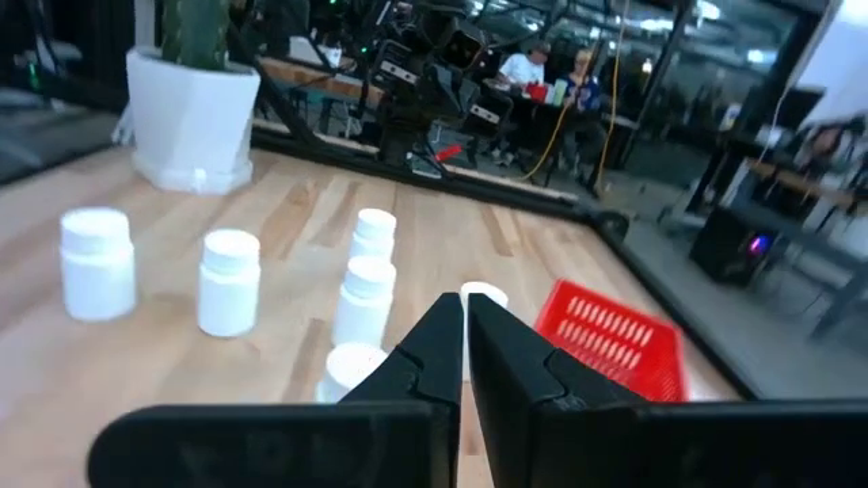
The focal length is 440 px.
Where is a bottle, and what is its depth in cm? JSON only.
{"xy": [231, 271], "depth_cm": 30.0}
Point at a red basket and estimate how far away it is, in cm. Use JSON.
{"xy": [621, 343], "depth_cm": 39.9}
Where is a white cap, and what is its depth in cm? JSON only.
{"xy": [95, 228], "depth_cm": 28.0}
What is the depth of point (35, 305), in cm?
30.3
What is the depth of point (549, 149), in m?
4.564
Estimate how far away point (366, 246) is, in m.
0.406
